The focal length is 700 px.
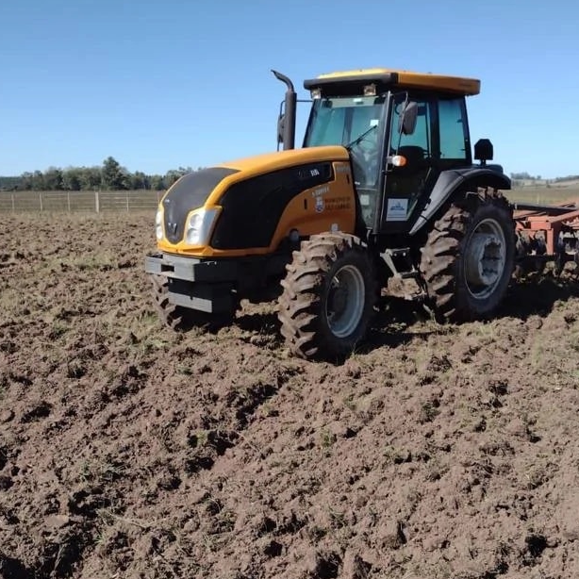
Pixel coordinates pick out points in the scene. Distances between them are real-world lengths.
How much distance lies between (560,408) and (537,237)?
4334mm

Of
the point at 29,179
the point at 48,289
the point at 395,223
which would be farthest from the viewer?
the point at 29,179

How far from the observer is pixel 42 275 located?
33.6ft

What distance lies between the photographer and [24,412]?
494 cm

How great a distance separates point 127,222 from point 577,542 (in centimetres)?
1784

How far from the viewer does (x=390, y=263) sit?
6.77 m

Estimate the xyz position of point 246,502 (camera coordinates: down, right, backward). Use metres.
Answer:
(1.18, -0.24, -3.84)

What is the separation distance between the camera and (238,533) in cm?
356

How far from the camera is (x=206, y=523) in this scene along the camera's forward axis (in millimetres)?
3641

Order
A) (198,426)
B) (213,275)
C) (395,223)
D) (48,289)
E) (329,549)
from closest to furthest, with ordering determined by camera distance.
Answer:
(329,549) < (198,426) < (213,275) < (395,223) < (48,289)

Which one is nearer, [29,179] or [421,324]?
[421,324]

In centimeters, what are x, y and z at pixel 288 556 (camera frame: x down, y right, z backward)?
(130, -1, -337)

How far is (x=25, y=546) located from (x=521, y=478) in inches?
105

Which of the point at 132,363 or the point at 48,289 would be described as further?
the point at 48,289

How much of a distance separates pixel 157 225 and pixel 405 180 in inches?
97.4

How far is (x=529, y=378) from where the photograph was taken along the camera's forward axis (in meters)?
5.52

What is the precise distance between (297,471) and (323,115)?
4163 mm

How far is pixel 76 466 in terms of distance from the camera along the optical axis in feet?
13.8

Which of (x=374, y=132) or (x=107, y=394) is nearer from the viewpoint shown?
(x=107, y=394)

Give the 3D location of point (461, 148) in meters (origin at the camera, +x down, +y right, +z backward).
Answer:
(-1.55, 1.90, -7.69)

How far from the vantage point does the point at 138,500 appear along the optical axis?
391cm

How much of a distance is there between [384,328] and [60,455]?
362 cm

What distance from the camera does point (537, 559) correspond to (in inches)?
128
